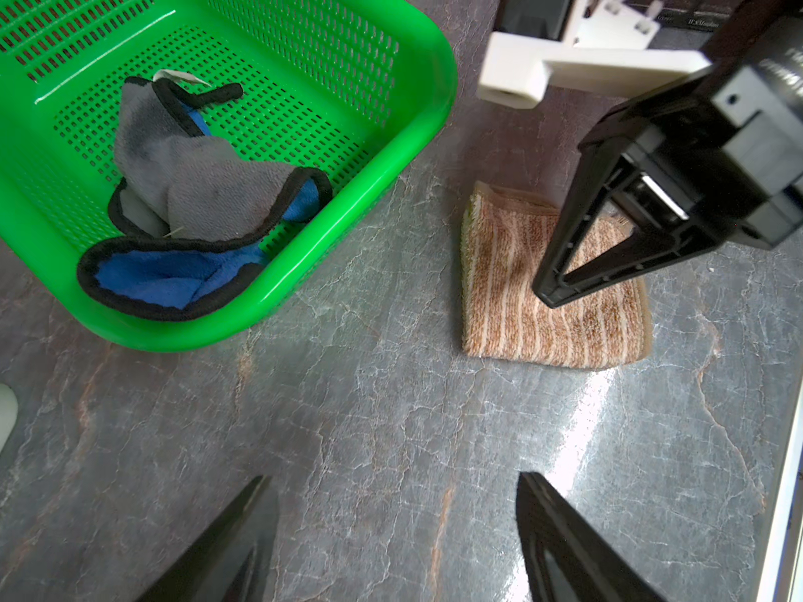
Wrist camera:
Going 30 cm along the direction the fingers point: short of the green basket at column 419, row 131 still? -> No.
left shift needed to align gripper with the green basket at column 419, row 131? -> No.
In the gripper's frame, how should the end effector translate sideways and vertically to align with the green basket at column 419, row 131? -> 1.3 cm right and 8.0 cm up.
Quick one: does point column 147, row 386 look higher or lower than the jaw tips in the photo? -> Higher.
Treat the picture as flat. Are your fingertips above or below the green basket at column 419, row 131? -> Below.
